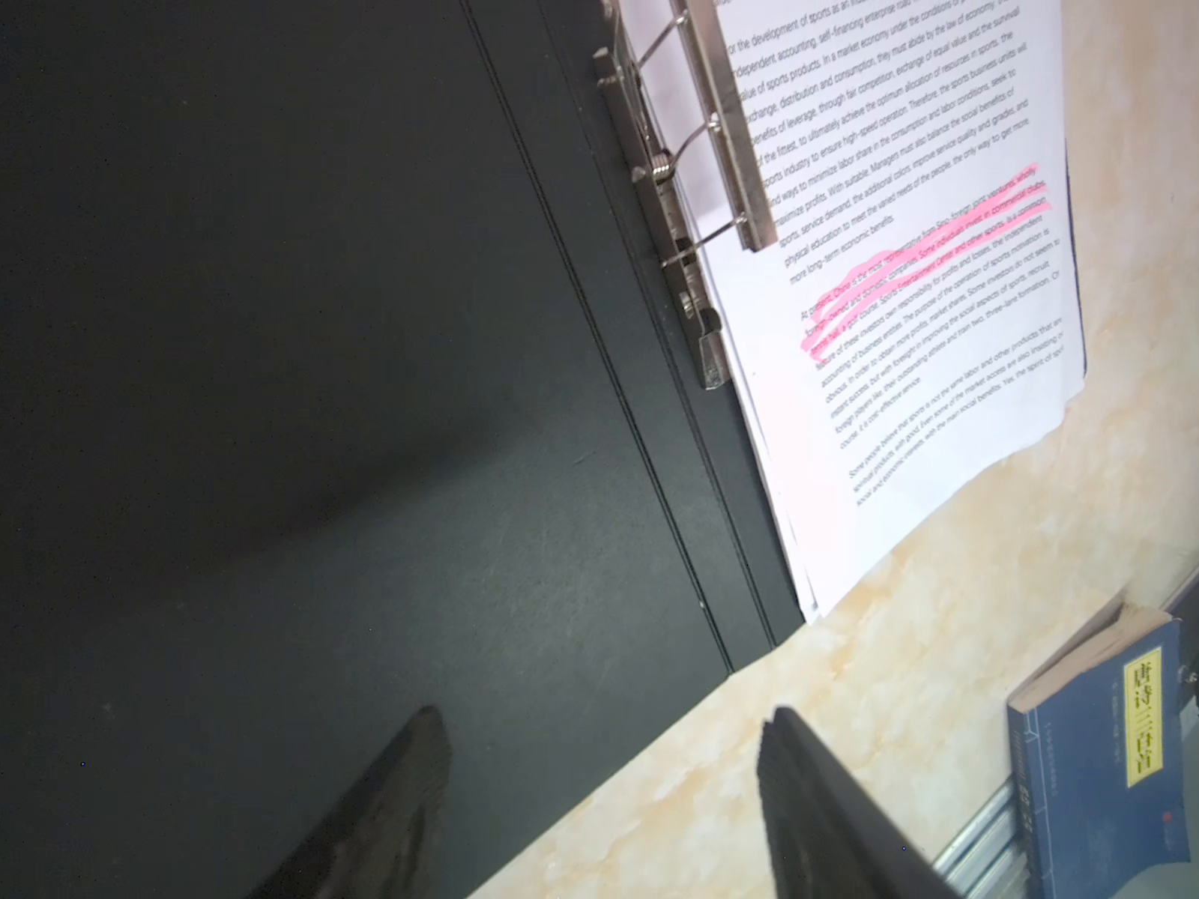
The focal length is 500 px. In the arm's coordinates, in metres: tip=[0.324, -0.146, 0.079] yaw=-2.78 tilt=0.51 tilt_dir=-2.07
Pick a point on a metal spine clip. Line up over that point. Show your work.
Metal spine clip: at (618, 67)
Where the gripper would land: (511, 591)
Gap right in the image: about 0.035 m
Gap up in the image: about 0.146 m
Image right, in the arm's axes = (cos(yaw), sin(yaw)) = (cos(-2.78), sin(-2.78)) = (-0.935, -0.354)
Image up, in the arm's axes = (-sin(yaw), cos(yaw)) = (0.354, -0.935)
Move = gap right * image right + gap up * image up = 0.035 * (-0.935, -0.354) + 0.146 * (0.354, -0.935) = (0.019, -0.149) m
Goal = tip + move = (0.324, -0.146) + (0.019, -0.149) = (0.343, -0.295) m
Distance to move = sqrt(0.019^2 + (-0.149)^2) = 0.150 m
Already lined up (within 0.02 m)? 0.150 >= 0.02, so no
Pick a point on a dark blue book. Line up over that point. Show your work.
Dark blue book: at (1093, 716)
Where the gripper would land: (511, 591)
Gap right in the image: about 0.350 m
Gap up in the image: about -0.130 m
Image right, in the arm's axes = (cos(yaw), sin(yaw)) = (cos(-2.78), sin(-2.78)) = (-0.935, -0.354)
Image up, in the arm's axes = (-sin(yaw), cos(yaw)) = (0.354, -0.935)
Move = gap right * image right + gap up * image up = 0.350 * (-0.935, -0.354) + (-0.130) * (0.354, -0.935) = (-0.373, -0.002) m
Goal = tip + move = (0.324, -0.146) + (-0.373, -0.002) = (-0.049, -0.148) m
Distance to move = sqrt((-0.373)^2 + (-0.002)^2) = 0.373 m
Already lined up (within 0.02 m)? 0.373 >= 0.02, so no
